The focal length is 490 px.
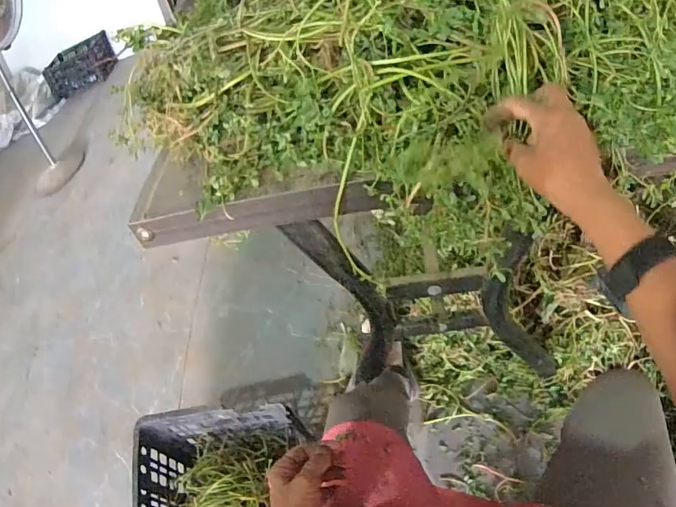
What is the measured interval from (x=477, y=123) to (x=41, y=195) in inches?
92.02

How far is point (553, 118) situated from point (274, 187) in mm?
300

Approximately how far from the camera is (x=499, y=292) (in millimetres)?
776

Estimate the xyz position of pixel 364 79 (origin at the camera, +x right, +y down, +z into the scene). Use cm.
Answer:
(2.1, -17.2, 45.9)

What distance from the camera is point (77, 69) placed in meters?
3.087

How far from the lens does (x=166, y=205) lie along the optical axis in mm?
564

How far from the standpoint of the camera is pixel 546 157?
0.353 meters

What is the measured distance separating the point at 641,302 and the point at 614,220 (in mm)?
66

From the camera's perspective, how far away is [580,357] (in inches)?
39.77

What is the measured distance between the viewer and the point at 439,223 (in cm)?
76.6

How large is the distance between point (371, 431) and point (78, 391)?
1145 millimetres

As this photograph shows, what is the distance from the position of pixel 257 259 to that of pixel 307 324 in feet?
0.962

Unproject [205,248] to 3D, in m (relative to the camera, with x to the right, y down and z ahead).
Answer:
(-0.435, -0.014, 1.539)

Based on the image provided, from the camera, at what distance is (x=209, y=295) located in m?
1.408

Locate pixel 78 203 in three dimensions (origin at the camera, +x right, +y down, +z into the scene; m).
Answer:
(-1.197, -0.214, 1.970)

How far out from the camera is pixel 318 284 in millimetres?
1363

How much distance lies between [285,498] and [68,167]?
2408 millimetres

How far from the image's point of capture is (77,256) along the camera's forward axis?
1665 millimetres
